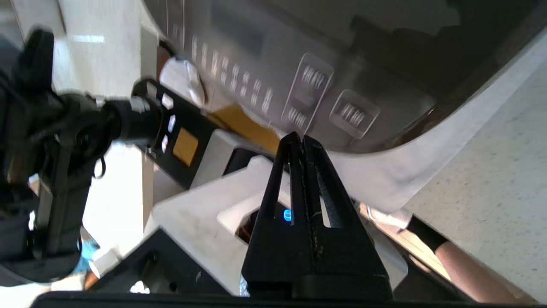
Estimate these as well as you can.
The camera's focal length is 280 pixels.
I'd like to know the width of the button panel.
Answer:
Around 2 centimeters
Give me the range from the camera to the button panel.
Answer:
Around 15 centimeters
